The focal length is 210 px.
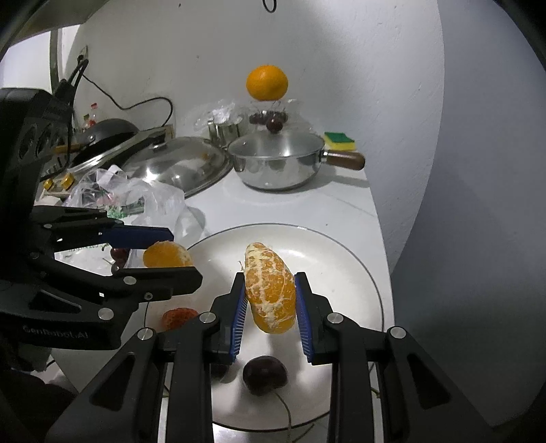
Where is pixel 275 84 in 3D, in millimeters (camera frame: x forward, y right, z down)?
(374, 11, -294)

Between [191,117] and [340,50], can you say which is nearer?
[340,50]

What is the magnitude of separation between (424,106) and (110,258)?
30.72 inches

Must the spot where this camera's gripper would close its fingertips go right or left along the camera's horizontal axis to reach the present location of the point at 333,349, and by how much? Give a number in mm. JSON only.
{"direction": "right", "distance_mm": 22}

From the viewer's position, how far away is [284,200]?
315 mm

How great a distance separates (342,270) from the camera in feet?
0.583

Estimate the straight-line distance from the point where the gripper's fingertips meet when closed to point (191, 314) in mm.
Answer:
65

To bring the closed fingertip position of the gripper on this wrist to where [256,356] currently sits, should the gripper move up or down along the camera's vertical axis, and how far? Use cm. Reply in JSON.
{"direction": "down", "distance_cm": 6.2}

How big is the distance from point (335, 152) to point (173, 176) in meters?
0.290

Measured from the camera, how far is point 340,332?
68 mm

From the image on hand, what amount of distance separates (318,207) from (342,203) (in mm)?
39

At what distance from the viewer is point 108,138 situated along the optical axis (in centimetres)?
47.9

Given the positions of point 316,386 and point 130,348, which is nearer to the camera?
point 130,348

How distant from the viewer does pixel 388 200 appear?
615 mm

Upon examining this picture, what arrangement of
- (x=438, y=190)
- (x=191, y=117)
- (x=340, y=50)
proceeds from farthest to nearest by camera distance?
(x=191, y=117)
(x=340, y=50)
(x=438, y=190)

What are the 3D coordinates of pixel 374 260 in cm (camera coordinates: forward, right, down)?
(20.9, 11.5, 4.1)

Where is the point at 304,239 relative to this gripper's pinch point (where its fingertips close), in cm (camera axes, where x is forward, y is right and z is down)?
(7.4, 3.3, -2.1)

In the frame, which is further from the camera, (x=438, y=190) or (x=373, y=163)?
(x=373, y=163)

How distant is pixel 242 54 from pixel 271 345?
0.664 meters

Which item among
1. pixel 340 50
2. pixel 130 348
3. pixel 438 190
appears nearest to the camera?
pixel 130 348

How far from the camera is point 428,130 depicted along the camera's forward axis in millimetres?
437

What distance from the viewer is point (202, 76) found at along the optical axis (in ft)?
1.704

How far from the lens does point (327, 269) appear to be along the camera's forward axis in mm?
188

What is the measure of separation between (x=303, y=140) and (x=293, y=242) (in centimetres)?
22.0

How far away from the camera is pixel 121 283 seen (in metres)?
0.079

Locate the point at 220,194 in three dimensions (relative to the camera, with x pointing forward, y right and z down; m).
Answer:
(0.344, -0.083, -0.049)

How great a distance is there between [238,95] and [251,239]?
525 millimetres
